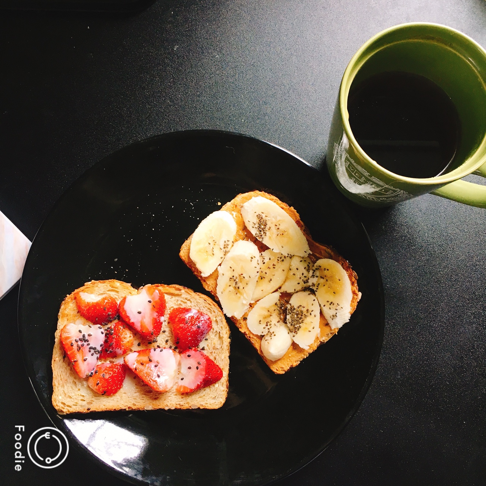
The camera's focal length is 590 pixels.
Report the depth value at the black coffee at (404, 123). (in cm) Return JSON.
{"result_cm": 35.2}
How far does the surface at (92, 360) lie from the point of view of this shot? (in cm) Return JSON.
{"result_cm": 41.2}
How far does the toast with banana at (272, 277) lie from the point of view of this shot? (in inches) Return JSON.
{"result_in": 16.1}
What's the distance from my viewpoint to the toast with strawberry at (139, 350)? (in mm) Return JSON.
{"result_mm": 419}
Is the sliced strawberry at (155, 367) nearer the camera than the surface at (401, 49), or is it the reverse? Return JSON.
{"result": "surface at (401, 49)"}
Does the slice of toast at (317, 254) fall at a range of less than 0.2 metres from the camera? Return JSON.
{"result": false}
